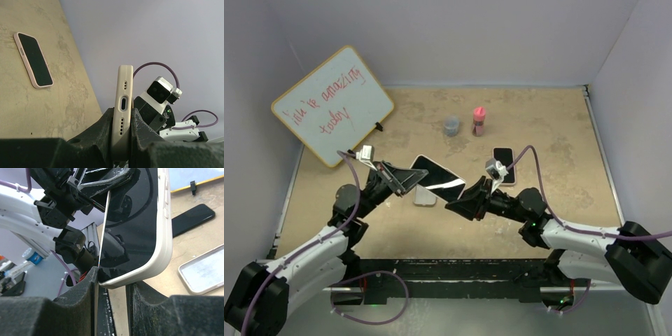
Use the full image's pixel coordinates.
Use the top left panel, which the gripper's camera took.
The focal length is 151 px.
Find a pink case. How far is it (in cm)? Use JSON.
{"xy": [33, 59], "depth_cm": 39.6}
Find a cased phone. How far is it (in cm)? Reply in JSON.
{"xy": [124, 88], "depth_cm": 11.4}
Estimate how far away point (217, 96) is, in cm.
77.5
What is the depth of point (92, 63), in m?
0.805
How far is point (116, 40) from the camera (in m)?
0.782
